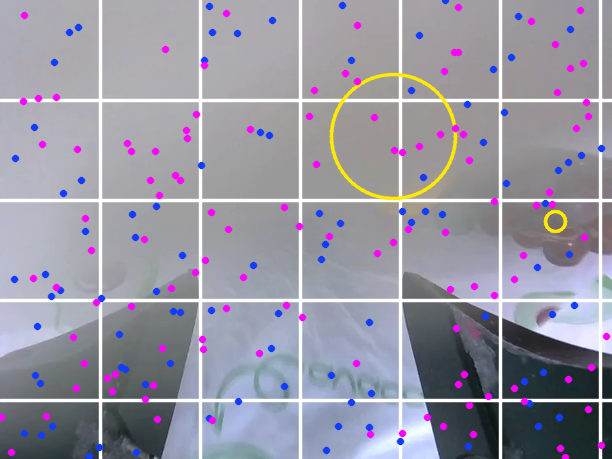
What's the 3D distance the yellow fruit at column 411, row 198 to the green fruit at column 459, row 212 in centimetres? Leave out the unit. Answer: 3.3
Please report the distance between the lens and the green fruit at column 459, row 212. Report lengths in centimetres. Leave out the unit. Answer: 23.8
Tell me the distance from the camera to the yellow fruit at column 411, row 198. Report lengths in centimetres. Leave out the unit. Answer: 23.6
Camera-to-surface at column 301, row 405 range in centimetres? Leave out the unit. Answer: 21.9
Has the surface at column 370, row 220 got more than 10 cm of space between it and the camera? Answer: Yes.
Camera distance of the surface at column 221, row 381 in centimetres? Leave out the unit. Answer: 22.0
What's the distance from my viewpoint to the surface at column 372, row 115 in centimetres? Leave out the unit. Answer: 22.8
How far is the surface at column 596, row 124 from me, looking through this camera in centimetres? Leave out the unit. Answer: 23.3
